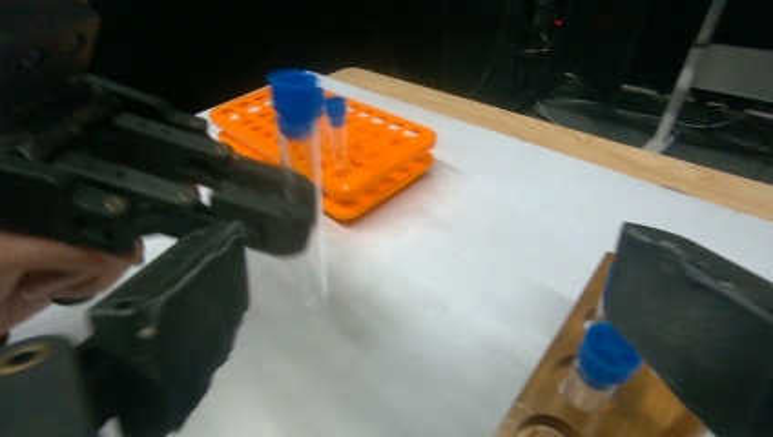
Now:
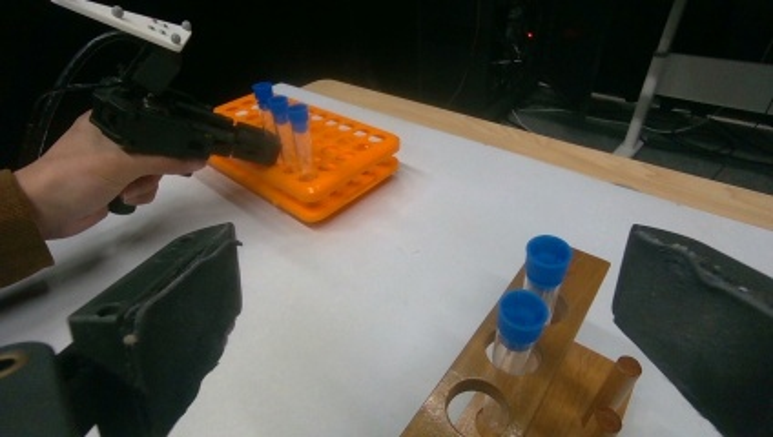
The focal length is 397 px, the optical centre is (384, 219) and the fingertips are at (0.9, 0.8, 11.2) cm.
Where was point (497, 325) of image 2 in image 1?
[578, 358]
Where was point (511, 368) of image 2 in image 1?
[584, 404]
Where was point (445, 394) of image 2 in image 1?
[513, 430]
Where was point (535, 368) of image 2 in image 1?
[613, 406]
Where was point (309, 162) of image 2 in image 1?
[343, 157]
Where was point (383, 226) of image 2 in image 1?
[418, 226]
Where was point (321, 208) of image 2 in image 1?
[355, 205]
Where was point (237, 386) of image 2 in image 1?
[269, 393]
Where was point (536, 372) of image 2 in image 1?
[615, 411]
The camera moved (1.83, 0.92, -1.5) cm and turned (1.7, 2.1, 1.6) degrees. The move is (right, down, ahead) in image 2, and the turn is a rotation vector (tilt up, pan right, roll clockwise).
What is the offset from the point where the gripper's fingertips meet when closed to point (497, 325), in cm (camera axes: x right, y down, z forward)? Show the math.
Same point in image 1: (578, 358)
Lens distortion: small
Corrected for the turn = (578, 358) rotated by (-1.7, -2.1, -1.6) degrees = (566, 364)
Parallax in x = 566 - 497 = 69 px
Pixels from centre = 566 - 384 = 182 px
Depth = (focal length * move right - pixels from centre * move ahead) / parallax = (397 * 1.83 - 182 * (-1.5)) / 69 = (726.51 - (-273)) / 69 = 999.51 / 69 = 14.5 cm
Right of the camera = (x - centre x) * depth / focal length = (497 - 384) * 14.5 / 397 = 4.1 cm
Down from the camera = (y - centre y) * depth / focal length = (325 - 219) * 14.5 / 397 = 3.9 cm
From the fingertips = (right, down, depth) - fingertips = (4.1, 3.9, 14.5) - (0.9, 0.8, 11.2) = (3.2, 3.1, 3.3) cm
Between the fingers? no
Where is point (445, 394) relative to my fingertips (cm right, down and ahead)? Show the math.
Same point in image 1: (513, 430)
Lens distortion: small
Corrected for the turn = (513, 430) rotated by (-1.7, -2.1, -1.6) degrees = (505, 439)
Parallax in x = 505 - 445 = 60 px
Pixels from centre = 505 - 384 = 121 px
Depth = (focal length * move right - pixels from centre * move ahead) / parallax = (397 * 1.83 - 121 * (-1.5)) / 60 = (726.51 - (-181.5)) / 60 = 908.01 / 60 = 15.1 cm
Right of the camera = (x - centre x) * depth / focal length = (445 - 384) * 15.1 / 397 = 2.3 cm
Down from the camera = (y - centre y) * depth / focal length = (394 - 219) * 15.1 / 397 = 6.7 cm
From the fingertips = (right, down, depth) - fingertips = (2.3, 6.7, 15.1) - (0.9, 0.8, 11.2) = (1.4, 5.9, 3.9) cm
Between the fingers? no
